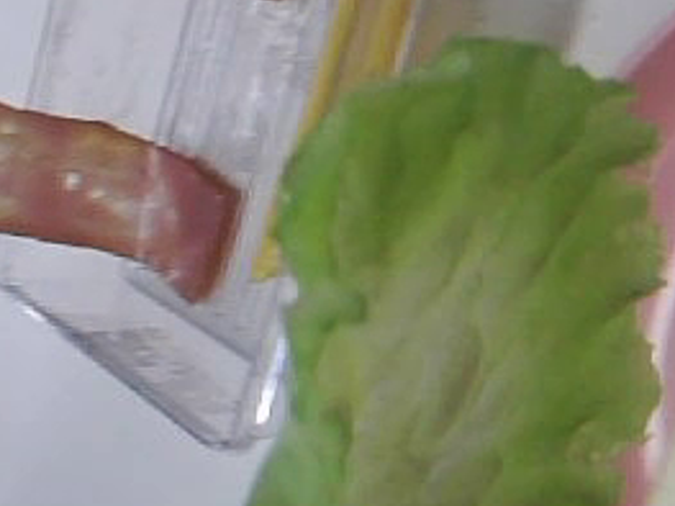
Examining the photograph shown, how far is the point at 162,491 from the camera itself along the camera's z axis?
0.430 metres

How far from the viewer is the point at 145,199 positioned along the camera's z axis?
426 millimetres

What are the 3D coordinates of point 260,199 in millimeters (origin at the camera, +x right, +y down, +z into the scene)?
(-24, -17, 402)

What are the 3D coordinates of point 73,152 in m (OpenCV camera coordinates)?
(-0.087, -0.033, 0.421)

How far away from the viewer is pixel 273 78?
0.402 metres

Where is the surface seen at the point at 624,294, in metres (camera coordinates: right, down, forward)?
(0.035, 0.005, 0.162)

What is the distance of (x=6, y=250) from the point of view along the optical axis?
42.4cm

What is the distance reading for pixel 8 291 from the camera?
0.409 m

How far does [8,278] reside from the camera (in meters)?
0.419

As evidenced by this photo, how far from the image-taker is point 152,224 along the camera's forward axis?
16.76 inches

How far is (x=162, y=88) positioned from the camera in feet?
1.429

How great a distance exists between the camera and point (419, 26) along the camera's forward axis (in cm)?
36.3
